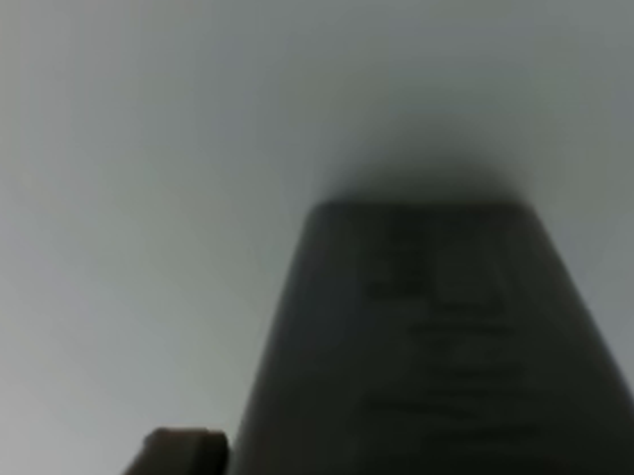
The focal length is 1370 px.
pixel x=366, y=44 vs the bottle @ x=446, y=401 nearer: The bottle @ x=446, y=401
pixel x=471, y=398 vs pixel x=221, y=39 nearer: Pixel x=471, y=398
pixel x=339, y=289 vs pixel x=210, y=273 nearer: Pixel x=339, y=289
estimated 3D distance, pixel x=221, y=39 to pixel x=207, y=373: 45 mm
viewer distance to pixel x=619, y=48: 176 mm
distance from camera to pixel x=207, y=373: 189 mm
